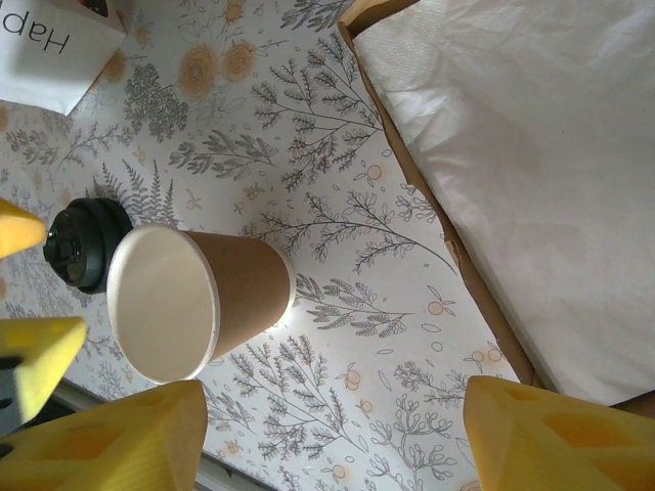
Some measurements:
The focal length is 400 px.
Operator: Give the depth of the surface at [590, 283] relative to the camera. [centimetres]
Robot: 16.8cm
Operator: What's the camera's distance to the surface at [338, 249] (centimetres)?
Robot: 26.3cm
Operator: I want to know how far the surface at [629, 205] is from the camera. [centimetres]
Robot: 16.1cm
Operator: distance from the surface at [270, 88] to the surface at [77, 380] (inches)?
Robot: 14.5in
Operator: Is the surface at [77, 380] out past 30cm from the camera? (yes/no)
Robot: yes
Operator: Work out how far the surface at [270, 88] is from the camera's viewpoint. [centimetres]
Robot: 28.1cm
